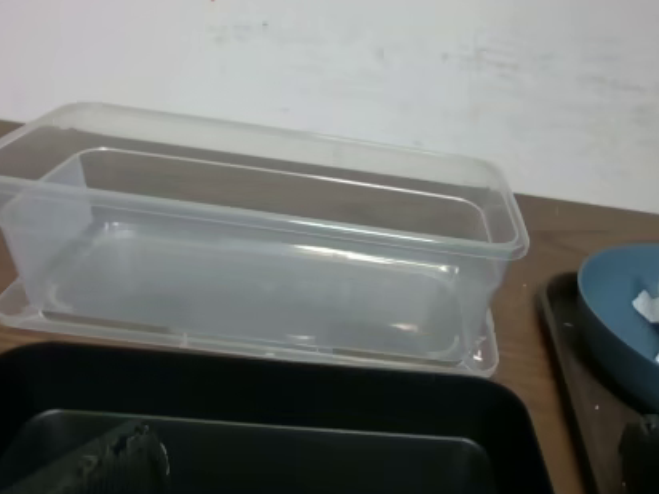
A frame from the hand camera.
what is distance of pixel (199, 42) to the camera Looks like 56.2 centimetres.
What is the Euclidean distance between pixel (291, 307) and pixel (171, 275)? Straight line: 7.3 centimetres.
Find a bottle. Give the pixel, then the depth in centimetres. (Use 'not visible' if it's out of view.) not visible
